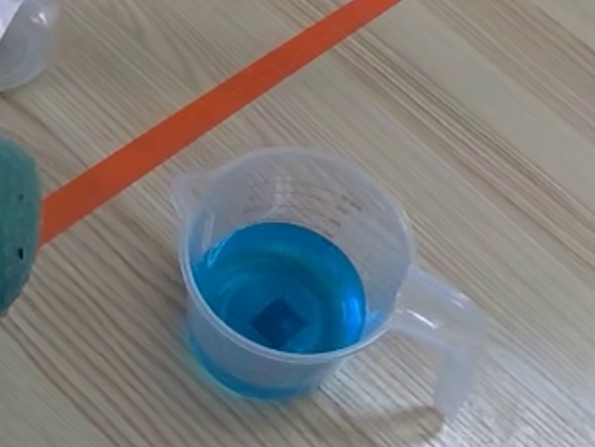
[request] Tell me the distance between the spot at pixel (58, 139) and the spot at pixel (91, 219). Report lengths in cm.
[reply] 5.0
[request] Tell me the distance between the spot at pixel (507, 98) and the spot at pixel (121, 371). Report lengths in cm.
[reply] 28.7
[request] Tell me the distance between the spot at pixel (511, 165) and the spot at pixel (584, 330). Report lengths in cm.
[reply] 10.9
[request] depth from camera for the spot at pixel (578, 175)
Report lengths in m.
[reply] 0.457
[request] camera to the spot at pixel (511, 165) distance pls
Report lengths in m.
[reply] 0.451
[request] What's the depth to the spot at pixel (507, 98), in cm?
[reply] 47.7
